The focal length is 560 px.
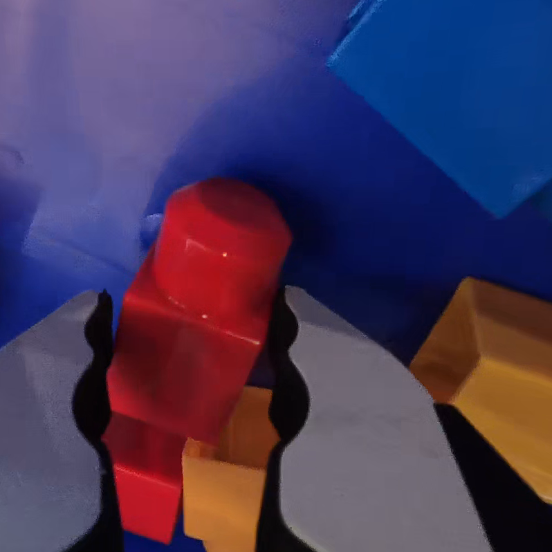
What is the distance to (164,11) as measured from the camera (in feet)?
0.391

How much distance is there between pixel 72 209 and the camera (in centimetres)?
14.6

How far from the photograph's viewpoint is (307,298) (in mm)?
124

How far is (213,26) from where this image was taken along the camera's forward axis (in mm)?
119

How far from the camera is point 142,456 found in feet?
0.494

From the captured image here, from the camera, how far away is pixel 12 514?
6.5cm
